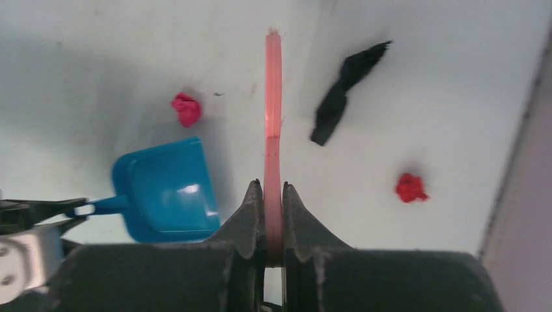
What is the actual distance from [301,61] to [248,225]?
0.299 m

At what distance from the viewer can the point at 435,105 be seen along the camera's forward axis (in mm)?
336

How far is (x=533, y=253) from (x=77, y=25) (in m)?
0.645

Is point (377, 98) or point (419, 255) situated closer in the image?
point (419, 255)

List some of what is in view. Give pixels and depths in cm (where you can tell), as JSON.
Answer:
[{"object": "pink brush", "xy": [273, 98]}, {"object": "red scrap", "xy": [185, 108], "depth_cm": 34.9}, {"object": "black scrap", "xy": [344, 91], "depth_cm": 33.5}]

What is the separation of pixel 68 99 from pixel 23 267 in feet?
0.910

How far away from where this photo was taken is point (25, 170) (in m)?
0.401

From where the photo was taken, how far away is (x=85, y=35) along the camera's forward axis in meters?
0.380

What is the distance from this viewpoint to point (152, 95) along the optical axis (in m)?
0.374

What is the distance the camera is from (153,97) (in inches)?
14.74

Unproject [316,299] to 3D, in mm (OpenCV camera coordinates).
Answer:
(5, 17, 34)

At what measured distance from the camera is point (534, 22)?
319 mm

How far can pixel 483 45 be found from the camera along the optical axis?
0.326 metres

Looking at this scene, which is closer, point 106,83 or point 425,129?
point 425,129

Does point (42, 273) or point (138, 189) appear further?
point (138, 189)

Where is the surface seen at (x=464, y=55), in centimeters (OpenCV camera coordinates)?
(22.1, -11.9, 32.9)

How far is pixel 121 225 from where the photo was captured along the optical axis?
15.32 inches

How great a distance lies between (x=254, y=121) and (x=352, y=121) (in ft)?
0.405
